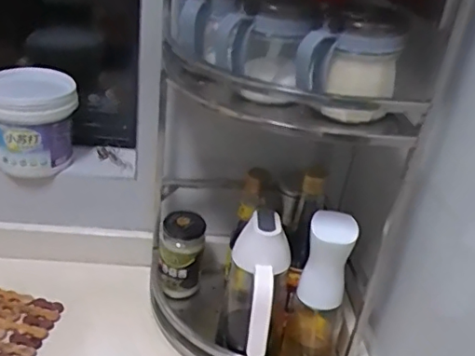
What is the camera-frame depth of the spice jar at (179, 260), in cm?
79.0
